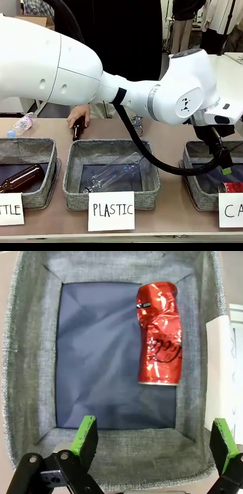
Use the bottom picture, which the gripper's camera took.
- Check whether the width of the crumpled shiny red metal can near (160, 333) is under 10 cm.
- yep
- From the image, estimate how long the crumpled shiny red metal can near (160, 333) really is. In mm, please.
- about 117 mm
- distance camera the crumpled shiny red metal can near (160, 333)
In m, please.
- about 0.224 m
